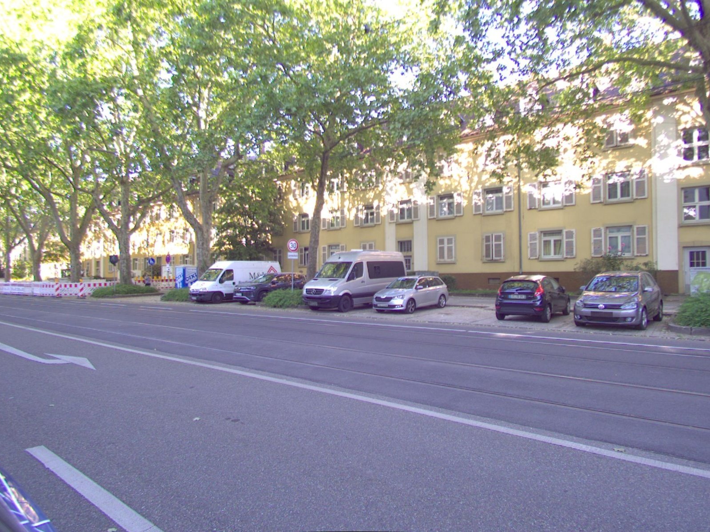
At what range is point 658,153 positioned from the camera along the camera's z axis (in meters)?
22.6

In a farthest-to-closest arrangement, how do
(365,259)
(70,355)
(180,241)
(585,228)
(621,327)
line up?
(180,241)
(585,228)
(365,259)
(621,327)
(70,355)

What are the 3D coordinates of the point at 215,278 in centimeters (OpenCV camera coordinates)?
(-826, 71, 2636)

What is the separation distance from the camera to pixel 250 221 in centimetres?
3792

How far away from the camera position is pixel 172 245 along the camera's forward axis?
171 ft

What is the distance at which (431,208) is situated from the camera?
30.9m

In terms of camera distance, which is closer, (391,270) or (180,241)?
(391,270)

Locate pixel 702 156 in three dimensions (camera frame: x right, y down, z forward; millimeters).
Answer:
(19109, -5851, 24247)

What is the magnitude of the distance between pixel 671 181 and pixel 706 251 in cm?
369

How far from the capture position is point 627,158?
23.6 metres

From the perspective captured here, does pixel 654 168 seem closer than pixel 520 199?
Yes

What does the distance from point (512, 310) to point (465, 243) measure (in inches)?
615

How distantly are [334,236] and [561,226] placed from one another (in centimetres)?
1748

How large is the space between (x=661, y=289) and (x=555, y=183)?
13.8 metres

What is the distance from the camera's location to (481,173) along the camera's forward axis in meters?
28.7

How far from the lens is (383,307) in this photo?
1766 centimetres

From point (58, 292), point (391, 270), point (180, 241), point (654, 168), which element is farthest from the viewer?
point (180, 241)

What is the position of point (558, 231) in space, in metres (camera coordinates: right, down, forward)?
(11.86, -1.99, 25.79)

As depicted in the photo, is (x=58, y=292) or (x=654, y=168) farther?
(x=58, y=292)

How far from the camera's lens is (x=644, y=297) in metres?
12.1

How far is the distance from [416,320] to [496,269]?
1411 cm

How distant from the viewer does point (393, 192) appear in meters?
32.8

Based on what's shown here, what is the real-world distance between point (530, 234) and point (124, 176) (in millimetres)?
30058
